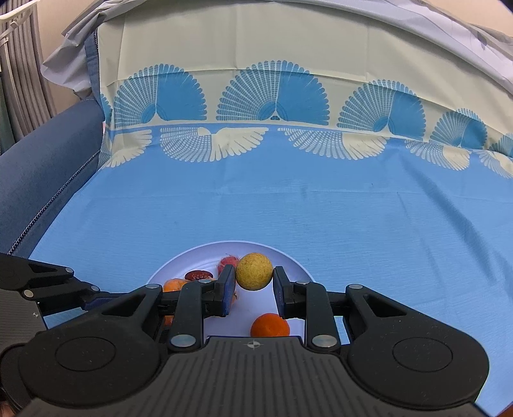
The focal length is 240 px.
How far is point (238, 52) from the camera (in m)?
0.48
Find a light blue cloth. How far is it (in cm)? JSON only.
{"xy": [396, 223], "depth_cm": 32.7}
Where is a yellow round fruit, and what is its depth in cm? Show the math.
Location: (253, 271)
Edge pixels: (254, 252), (254, 290)
Apparent span = 290 - 252 = 38 px
True span ≈ 2.4 cm
Depth = focal length * true span / apparent span = 240 * 2.4 / 38 = 15.2 cm
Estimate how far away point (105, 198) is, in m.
0.42
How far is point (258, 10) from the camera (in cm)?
42.0
